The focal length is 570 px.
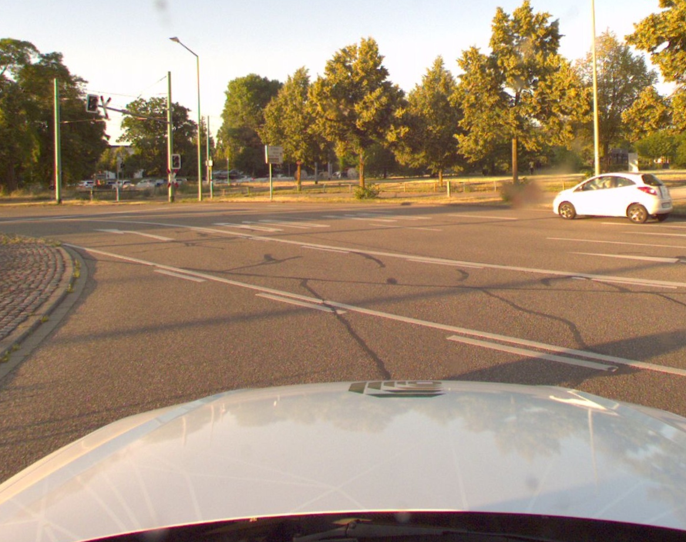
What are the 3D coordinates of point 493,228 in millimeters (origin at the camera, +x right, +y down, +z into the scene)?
(4164, -1136, 15304)

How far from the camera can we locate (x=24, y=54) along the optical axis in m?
46.6

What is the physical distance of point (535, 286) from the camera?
24.2ft

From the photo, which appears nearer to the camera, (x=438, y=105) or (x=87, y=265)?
(x=87, y=265)

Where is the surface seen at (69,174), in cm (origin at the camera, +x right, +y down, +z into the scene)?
(-2748, -992, 5938)

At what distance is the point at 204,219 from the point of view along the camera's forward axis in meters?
21.7

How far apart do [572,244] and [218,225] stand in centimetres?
1096

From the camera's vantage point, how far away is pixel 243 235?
14.8 metres

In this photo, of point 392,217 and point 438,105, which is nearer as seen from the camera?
point 392,217

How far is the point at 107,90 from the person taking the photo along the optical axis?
32.4 m

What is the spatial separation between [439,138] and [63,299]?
111ft

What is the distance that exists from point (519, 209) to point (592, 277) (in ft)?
51.4

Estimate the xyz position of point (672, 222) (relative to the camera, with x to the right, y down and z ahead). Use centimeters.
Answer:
(966, -135, 1591)

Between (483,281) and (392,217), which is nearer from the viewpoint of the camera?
(483,281)

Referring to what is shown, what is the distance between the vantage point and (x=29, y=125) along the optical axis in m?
46.0

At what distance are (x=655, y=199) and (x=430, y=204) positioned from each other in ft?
41.7

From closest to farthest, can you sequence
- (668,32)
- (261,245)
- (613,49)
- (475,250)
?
1. (475,250)
2. (261,245)
3. (668,32)
4. (613,49)

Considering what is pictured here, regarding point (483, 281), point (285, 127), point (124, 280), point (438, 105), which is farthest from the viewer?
point (285, 127)

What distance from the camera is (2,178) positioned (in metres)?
60.7

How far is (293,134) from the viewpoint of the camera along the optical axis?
45.0 meters

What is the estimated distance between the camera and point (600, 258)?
9677 millimetres

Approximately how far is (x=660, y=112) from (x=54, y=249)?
63.2ft

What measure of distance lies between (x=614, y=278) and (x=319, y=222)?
445 inches
